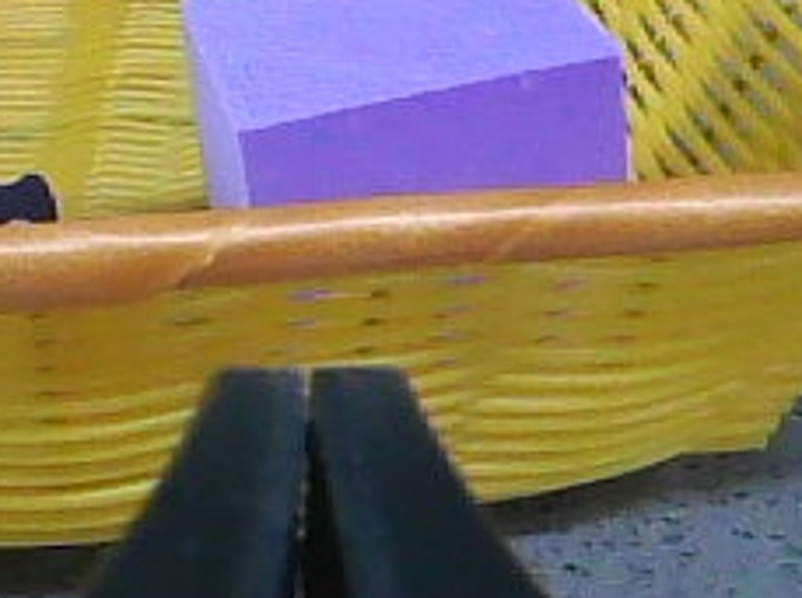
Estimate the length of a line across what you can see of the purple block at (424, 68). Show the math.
Physical size: about 6.6 cm
Edges: (194, 84), (621, 56)
Size in the image = sqrt((621 - 194)^2 + (84 - 56)^2) = 428 px
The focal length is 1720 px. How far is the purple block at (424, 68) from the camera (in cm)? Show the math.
Distance from the camera = focal length * physical size / size in the image = 1720 * 6.6 / 428 = 26.5 cm
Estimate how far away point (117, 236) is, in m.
0.21
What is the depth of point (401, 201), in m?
0.22
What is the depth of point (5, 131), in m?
0.39
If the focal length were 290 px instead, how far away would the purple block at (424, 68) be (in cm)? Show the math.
Distance from the camera = focal length * physical size / size in the image = 290 * 6.6 / 428 = 4.5 cm
